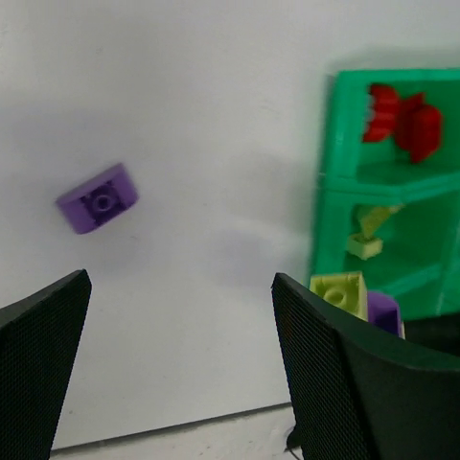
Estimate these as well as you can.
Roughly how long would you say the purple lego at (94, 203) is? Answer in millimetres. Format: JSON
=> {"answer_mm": 59}
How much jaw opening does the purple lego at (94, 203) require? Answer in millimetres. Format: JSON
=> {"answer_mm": 35}
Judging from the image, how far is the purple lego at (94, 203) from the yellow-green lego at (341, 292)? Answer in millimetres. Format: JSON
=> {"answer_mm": 192}
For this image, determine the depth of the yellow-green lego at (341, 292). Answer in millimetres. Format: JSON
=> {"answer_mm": 231}
